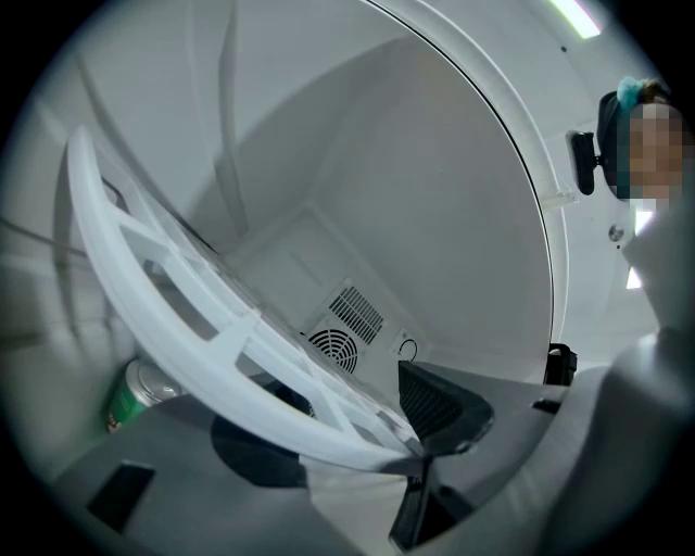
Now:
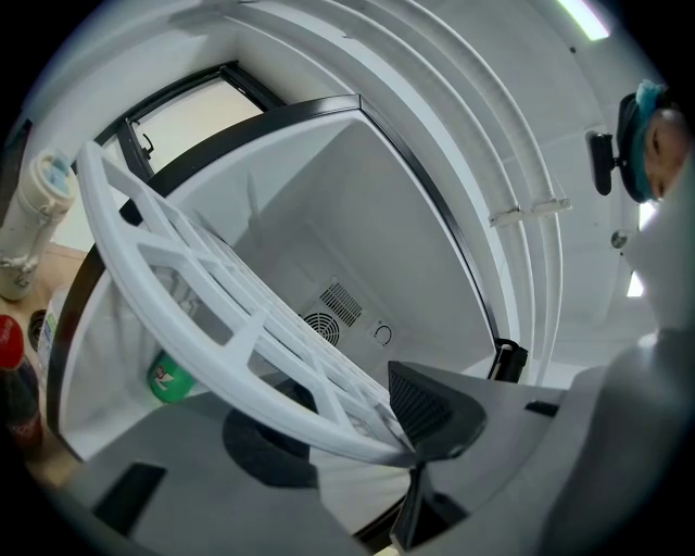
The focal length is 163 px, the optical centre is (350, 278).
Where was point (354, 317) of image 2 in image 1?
[374, 332]
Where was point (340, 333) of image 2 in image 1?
[358, 356]
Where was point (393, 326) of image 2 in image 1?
[419, 339]
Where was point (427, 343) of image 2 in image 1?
[462, 357]
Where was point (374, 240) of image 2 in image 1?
[416, 221]
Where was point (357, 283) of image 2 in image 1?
[377, 287]
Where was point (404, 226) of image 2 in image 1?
[474, 193]
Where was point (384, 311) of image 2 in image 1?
[409, 320]
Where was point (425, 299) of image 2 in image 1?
[476, 302]
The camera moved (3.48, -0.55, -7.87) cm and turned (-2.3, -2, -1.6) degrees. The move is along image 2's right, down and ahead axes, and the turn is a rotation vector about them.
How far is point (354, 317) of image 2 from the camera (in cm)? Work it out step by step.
Same point in image 1: (374, 332)
Lens distortion: small
Without the rotation = (374, 332) rotated by (2.3, 2, 1.6) degrees = (378, 326)
Parallax in x = 378 - 354 = 24 px
Pixels from centre = 378 - 350 = 28 px
Depth = (focal length × move right - pixels from centre × move ahead) / parallax = (163 × 3.48 - 28 × (-7.87)) / 24 = (567.24 - (-220.36)) / 24 = 787.6 / 24 = 32.8 cm
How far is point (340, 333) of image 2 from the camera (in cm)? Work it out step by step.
Same point in image 1: (358, 356)
Lens distortion: small
Without the rotation = (358, 356) rotated by (2.3, 2, 1.6) degrees = (361, 349)
Parallax in x = 361 - 340 = 21 px
Pixels from centre = 361 - 350 = 11 px
Depth = (focal length × move right - pixels from centre × move ahead) / parallax = (163 × 3.48 - 11 × (-7.87)) / 21 = (567.24 - (-86.57)) / 21 = 653.81 / 21 = 31.1 cm
